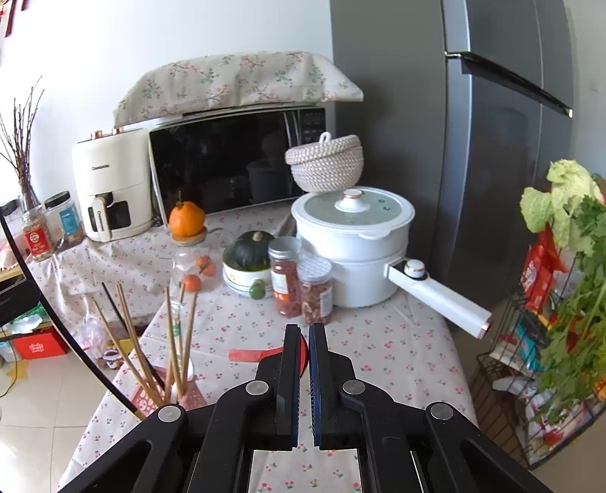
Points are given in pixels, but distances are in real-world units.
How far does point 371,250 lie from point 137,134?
672mm

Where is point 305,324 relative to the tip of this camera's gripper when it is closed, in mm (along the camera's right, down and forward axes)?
(1, 96, 400)

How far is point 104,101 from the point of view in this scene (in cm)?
66.5

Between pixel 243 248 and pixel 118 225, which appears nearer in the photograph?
pixel 243 248

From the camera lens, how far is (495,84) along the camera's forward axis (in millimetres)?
451

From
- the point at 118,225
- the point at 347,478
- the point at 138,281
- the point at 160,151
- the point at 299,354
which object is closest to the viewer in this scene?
the point at 299,354

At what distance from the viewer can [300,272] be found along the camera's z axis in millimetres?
470

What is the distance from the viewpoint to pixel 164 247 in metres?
0.725

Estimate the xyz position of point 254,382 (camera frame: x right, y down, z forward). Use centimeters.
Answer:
(-1.6, 4.0, 8.0)

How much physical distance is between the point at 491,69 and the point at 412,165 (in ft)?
1.156

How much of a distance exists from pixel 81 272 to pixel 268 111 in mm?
688

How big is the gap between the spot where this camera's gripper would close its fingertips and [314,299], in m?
0.359

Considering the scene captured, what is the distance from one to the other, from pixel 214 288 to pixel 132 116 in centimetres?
43.9

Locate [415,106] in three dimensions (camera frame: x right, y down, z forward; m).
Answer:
(0.284, -0.381, 0.606)

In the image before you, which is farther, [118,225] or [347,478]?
[118,225]

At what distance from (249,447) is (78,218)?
35.04 inches

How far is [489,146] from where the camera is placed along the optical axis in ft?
1.728

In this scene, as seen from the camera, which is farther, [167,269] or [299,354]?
[167,269]

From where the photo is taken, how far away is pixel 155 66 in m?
0.688

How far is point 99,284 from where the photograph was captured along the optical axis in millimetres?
651

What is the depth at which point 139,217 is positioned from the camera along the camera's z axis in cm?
68.7

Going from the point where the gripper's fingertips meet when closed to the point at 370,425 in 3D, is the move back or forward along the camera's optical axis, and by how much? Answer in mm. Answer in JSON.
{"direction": "back", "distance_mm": 67}

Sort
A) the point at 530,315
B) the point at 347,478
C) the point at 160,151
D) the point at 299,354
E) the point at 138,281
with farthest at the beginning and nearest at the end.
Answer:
the point at 138,281, the point at 160,151, the point at 530,315, the point at 347,478, the point at 299,354

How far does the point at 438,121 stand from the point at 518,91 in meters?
0.305

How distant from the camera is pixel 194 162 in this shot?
0.622m

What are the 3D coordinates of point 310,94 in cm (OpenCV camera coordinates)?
(1.4, -39.7, 61.2)

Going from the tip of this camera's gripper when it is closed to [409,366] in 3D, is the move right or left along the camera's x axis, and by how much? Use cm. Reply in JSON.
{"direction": "right", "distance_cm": 17.6}
